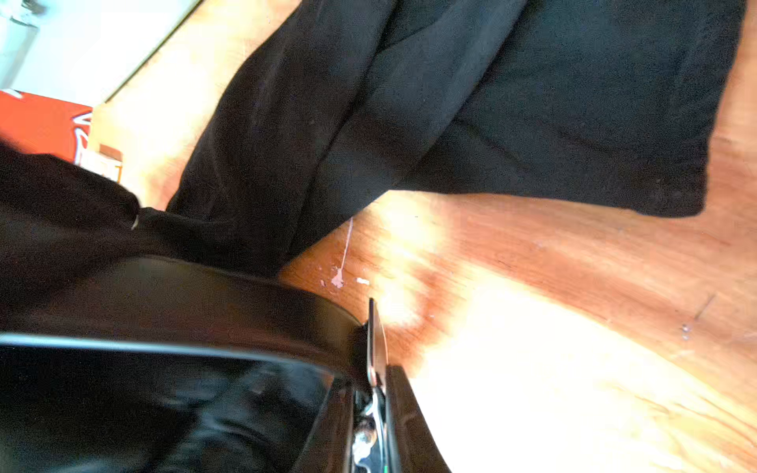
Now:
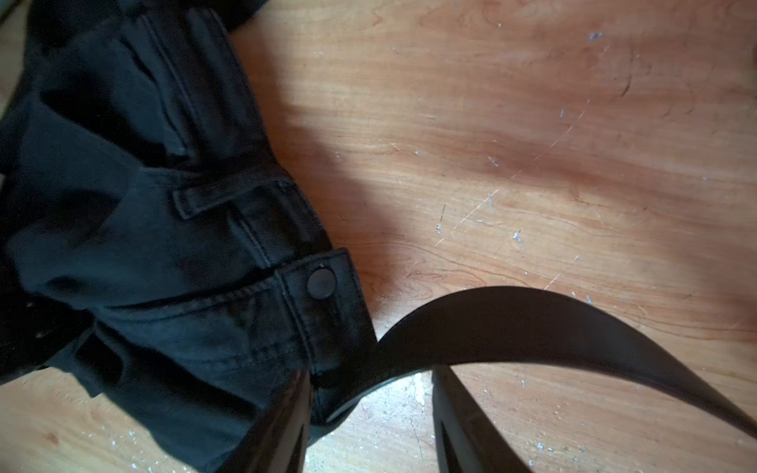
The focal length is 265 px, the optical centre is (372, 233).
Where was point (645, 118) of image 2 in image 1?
out of view
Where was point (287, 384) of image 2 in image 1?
moved
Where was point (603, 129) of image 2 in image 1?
out of view
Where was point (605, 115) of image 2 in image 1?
out of view
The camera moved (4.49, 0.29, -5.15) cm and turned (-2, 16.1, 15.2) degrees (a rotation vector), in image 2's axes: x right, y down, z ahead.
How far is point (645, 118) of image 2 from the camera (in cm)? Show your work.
In image 1: out of view, so can't triangulate
Depth ≈ 15.6 cm
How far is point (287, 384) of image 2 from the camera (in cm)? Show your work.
In image 1: it moved, so can't triangulate
Depth ≈ 8.4 cm
